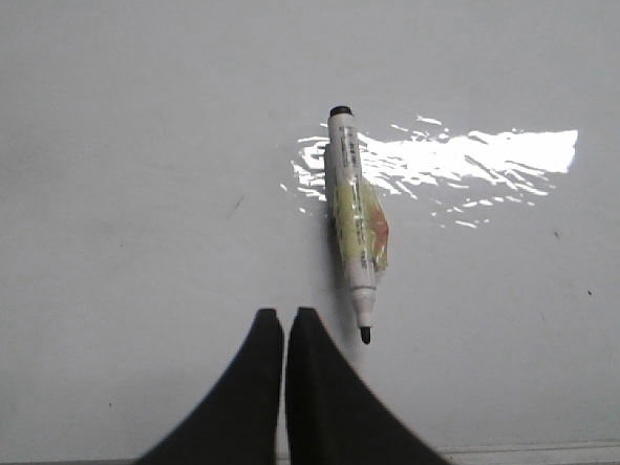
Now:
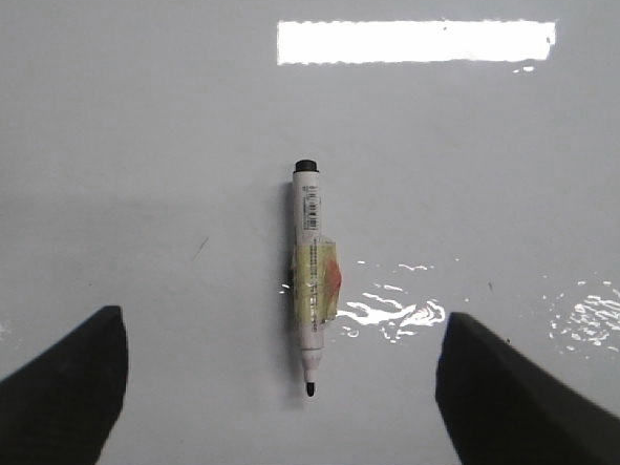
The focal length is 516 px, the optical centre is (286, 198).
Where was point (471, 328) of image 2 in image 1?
on the gripper
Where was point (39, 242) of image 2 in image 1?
[71, 207]
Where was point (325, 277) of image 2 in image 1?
[371, 217]
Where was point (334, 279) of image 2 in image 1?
[380, 224]
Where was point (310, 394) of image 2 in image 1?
[365, 341]
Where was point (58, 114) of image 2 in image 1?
[97, 93]
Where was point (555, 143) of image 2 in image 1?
[596, 96]
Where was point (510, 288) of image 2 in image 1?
[579, 237]
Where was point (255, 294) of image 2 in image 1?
[296, 250]
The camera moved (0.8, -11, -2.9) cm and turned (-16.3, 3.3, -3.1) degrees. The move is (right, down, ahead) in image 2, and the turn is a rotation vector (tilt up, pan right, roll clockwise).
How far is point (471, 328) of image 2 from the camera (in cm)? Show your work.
Match in image 1: it moves with the camera, so can't triangulate
Depth ≈ 10.5 cm
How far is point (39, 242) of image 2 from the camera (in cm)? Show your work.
Match in image 1: (71, 207)
Lens distortion: small
Corrected for the turn = (71, 207) rotated by (16.3, -3.3, 3.1) degrees = (29, 41)
Disparity in y = 41 - 242 = -201 px
Pixels from centre = 41 - 198 = -157 px
Depth = (focal length × move down - pixels from centre × move ahead) / disparity = (516 × (-11) - (-157) × (-2.9)) / (-201) = (-5676 - 455.3) / (-201) = -6131.3 / (-201) = 30.5 cm
